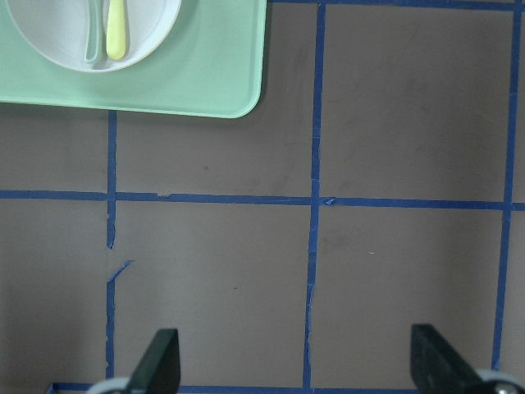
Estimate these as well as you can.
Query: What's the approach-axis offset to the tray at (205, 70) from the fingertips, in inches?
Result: Close to 12.0 in.
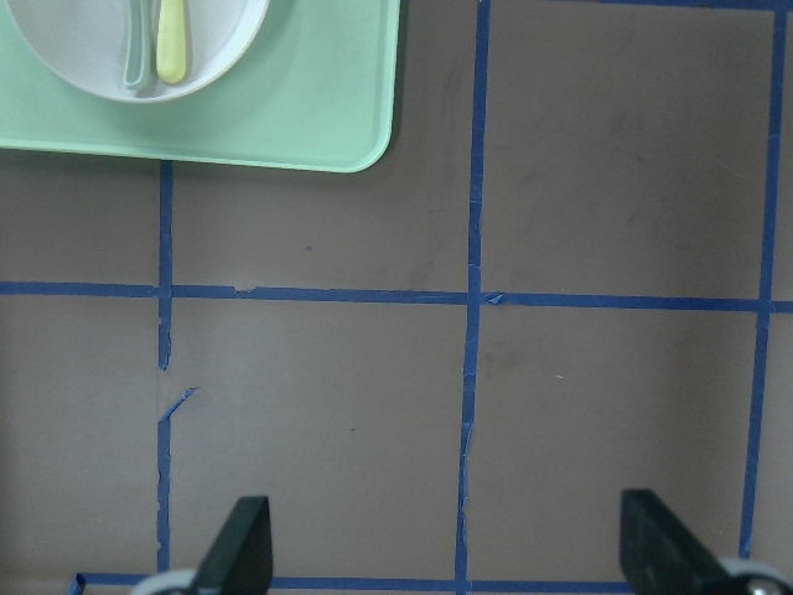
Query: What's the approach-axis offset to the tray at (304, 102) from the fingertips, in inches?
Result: Close to 11.9 in.
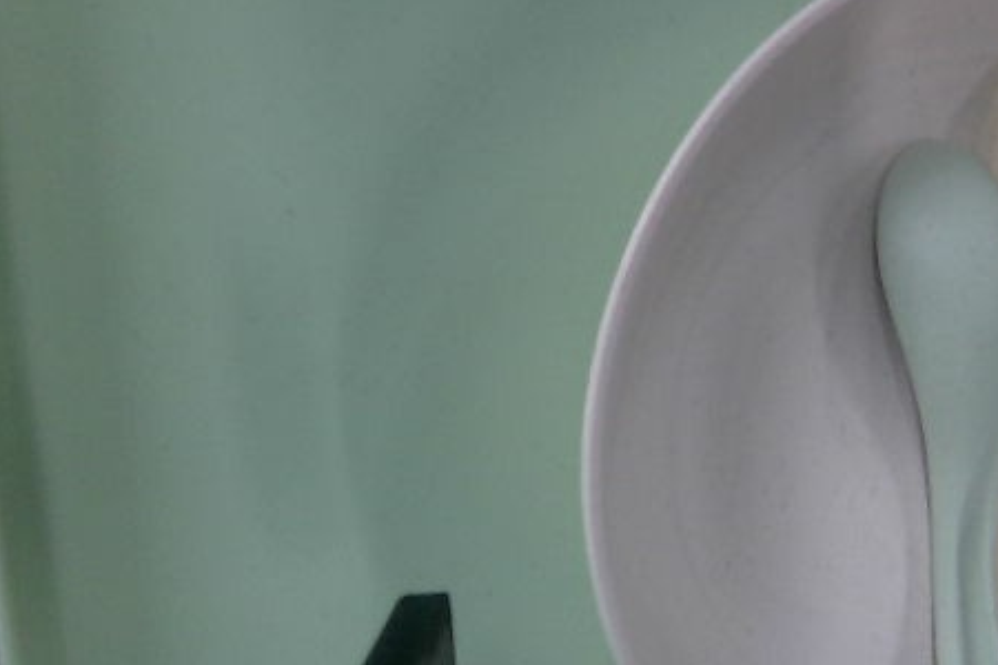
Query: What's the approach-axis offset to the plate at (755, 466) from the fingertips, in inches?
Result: Close to 1.9 in.
